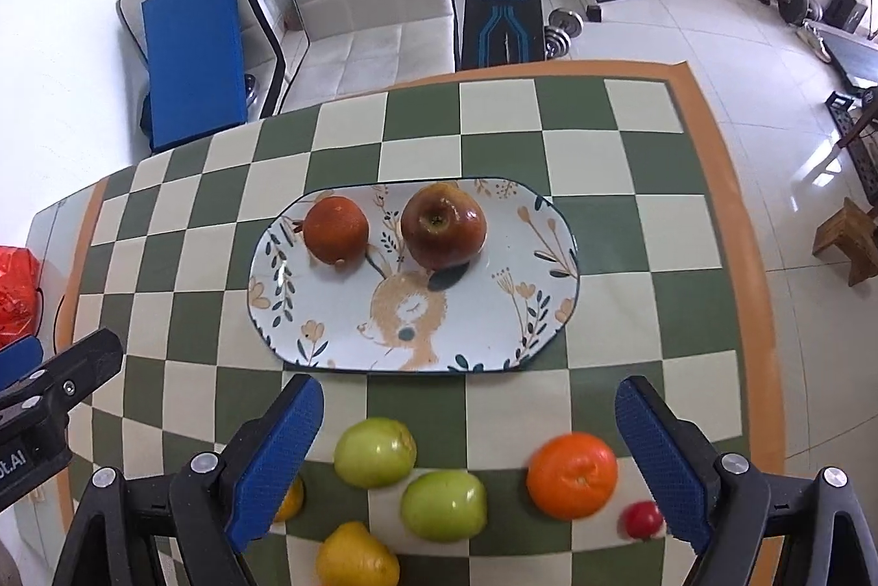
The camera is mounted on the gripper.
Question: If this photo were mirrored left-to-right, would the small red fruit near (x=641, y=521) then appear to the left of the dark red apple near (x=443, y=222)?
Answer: Yes.

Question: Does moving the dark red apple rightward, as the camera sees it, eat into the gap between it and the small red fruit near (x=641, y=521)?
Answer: Yes.

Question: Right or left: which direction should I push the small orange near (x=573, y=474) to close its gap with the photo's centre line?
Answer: Left.

